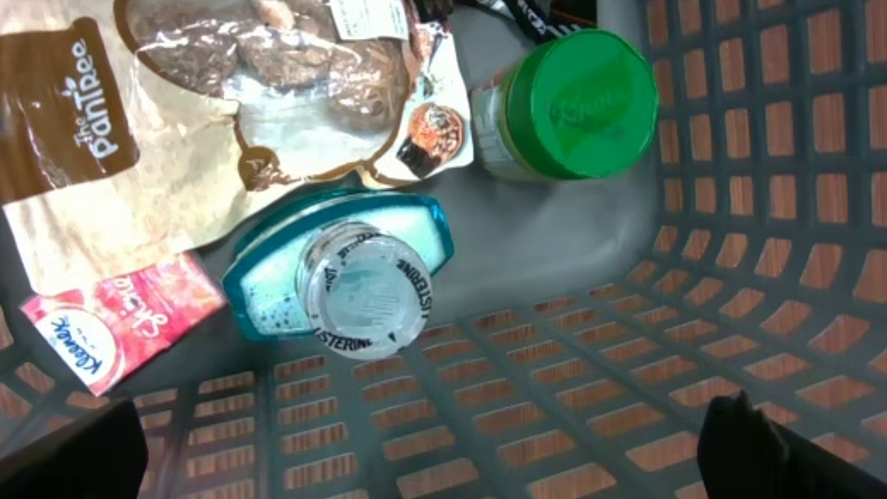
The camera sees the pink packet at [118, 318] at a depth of 25 centimetres.
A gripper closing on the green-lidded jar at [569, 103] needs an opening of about 6 centimetres.
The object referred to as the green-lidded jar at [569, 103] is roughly 9 centimetres long.
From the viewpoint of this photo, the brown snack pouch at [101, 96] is 24 centimetres away.
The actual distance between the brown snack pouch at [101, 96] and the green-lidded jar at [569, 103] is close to 20 centimetres.
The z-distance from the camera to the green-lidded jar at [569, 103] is 24 centimetres.
